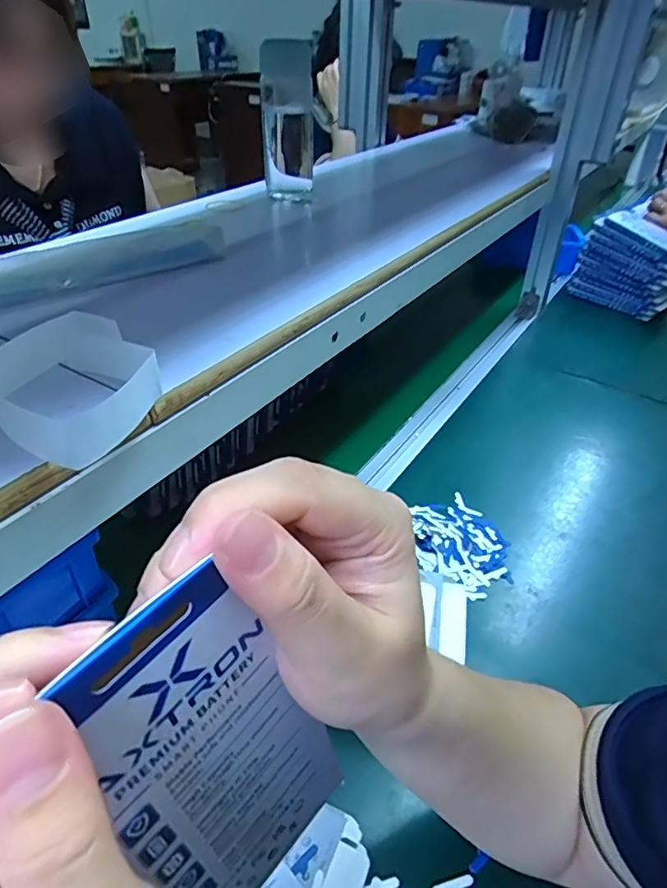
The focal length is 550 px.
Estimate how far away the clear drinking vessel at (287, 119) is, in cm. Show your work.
Opposite edges: (287, 39), (290, 200)
Physical size ≈ 19.1 cm
Size in pixels = √((290 − 287)² + (200 − 39)²) = 161 px
Depth = focal length × physical size ÷ size in pixels = 550 × 19.1 ÷ 161 = 65.2 cm
